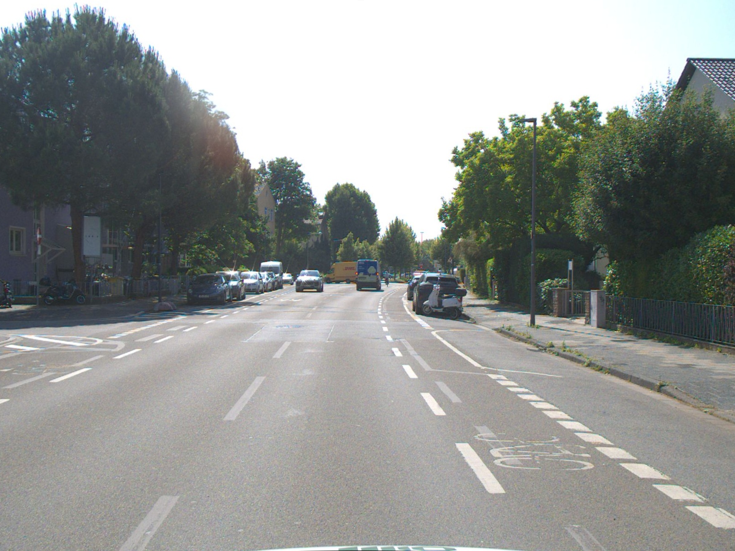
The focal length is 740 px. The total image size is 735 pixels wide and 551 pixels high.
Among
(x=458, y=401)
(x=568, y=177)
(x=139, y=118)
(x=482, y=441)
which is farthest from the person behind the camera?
(x=568, y=177)

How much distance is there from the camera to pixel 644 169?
19082 mm

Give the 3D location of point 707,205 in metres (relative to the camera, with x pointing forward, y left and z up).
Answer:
(18.62, -8.47, 1.66)

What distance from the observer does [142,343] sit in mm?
15326

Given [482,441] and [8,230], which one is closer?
[482,441]

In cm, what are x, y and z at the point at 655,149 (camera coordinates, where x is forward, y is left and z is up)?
(1895, -734, 304)

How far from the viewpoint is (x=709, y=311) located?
51.7 feet

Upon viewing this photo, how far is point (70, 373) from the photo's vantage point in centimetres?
1070

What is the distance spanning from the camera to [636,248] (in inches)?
795

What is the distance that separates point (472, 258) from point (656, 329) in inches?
1178

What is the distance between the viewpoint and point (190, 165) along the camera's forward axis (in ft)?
117

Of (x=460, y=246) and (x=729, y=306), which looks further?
(x=460, y=246)

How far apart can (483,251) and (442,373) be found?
3683 cm

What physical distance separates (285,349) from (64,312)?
610 inches

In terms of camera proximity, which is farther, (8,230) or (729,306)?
(8,230)

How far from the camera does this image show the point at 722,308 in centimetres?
1527

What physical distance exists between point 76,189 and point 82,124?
3.78 metres

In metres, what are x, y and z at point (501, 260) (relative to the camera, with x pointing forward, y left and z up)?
(37.65, -6.81, 0.73)

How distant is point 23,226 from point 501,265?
81.7 ft

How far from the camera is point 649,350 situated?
15.0 meters

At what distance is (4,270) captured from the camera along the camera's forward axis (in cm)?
3641

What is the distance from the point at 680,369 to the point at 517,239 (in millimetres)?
23406

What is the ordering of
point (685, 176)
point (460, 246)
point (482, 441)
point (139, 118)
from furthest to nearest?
point (460, 246), point (139, 118), point (685, 176), point (482, 441)
